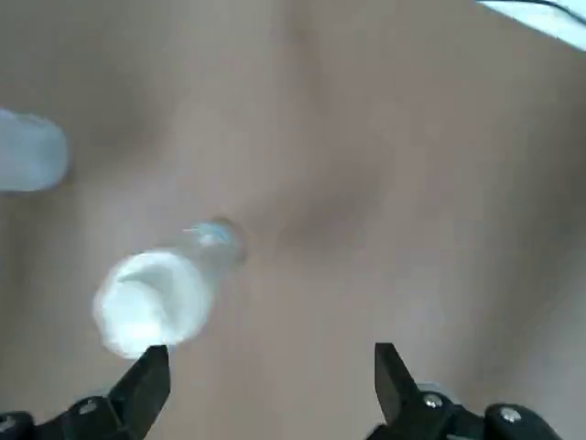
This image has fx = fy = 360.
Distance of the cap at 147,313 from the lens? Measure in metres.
0.241 m
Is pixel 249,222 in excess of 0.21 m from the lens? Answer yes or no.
yes
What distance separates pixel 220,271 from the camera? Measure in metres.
0.371 m
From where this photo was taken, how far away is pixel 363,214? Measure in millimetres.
446 mm
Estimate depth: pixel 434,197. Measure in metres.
0.448 m
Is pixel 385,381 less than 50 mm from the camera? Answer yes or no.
no
